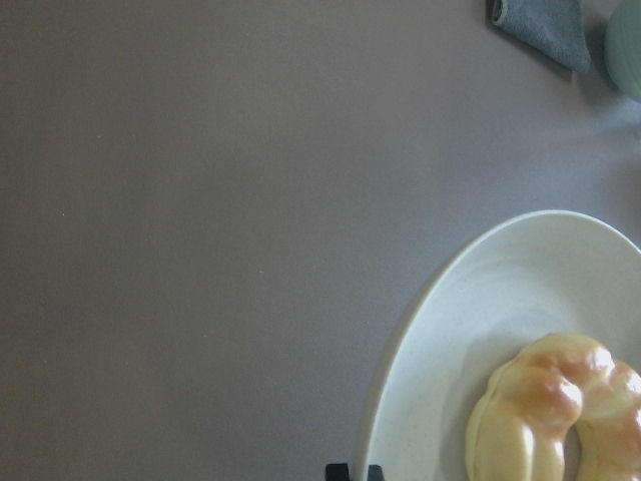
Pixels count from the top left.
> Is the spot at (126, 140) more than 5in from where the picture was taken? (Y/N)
Y
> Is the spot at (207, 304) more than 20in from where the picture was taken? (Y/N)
N
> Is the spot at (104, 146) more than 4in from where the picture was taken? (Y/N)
Y
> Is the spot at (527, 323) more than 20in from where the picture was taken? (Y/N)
N
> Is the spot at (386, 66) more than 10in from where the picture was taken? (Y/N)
Y
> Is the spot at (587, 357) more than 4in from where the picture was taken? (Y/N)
Y
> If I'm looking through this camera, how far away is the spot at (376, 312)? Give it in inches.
12.1in
